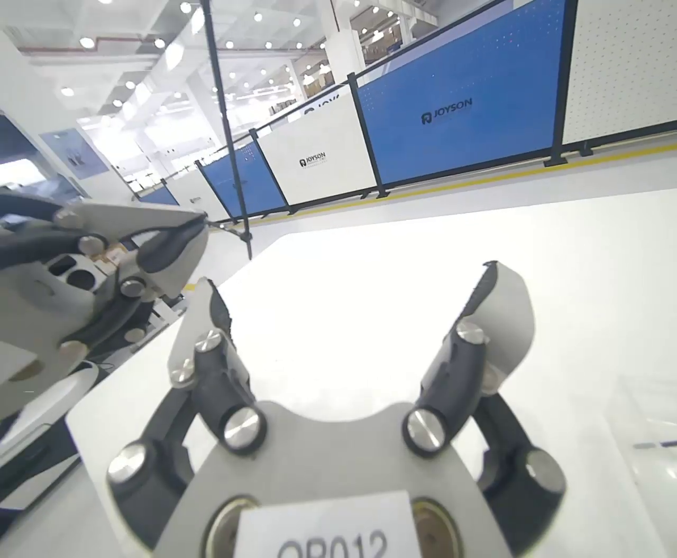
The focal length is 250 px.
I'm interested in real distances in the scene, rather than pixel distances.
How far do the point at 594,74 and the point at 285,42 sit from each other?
661.3 centimetres

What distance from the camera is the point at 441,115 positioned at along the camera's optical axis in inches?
77.09

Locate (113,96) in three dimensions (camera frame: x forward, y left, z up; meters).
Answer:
(4.652, 4.556, 3.379)

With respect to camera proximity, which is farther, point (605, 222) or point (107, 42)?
point (107, 42)

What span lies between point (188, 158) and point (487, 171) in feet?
19.935

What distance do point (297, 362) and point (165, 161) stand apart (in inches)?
259.17

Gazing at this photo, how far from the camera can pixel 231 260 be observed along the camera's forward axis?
101.32 inches

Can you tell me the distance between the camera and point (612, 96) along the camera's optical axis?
55.73 inches

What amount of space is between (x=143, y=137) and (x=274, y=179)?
3.953m

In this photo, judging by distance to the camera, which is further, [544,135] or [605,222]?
[544,135]

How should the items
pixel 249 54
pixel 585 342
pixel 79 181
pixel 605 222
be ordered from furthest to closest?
pixel 249 54 > pixel 79 181 > pixel 605 222 > pixel 585 342

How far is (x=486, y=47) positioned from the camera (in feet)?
5.239

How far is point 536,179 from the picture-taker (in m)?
1.614

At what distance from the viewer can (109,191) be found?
4137mm

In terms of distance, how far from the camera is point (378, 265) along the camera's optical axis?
0.422 metres

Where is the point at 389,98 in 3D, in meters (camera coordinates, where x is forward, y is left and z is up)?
(2.055, -0.417, 1.458)

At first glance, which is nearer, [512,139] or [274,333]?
[274,333]

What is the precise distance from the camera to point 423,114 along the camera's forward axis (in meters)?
2.017

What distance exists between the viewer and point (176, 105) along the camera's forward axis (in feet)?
16.513

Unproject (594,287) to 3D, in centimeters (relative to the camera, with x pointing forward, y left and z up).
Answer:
(24.8, -26.4, -2.2)

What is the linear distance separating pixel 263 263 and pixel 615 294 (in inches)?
23.69

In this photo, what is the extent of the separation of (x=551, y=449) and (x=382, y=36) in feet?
24.817

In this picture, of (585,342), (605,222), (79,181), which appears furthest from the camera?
(79,181)
